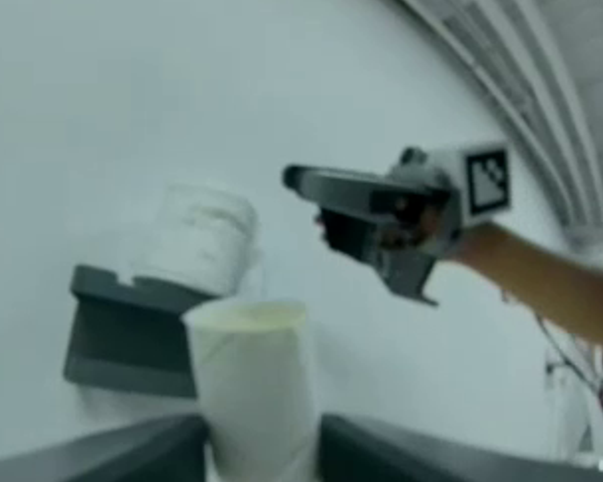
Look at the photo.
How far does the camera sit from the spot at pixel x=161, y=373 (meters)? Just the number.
0.200
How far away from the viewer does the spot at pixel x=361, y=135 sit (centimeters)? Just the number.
60.8
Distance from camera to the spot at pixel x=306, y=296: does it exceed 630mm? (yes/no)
no
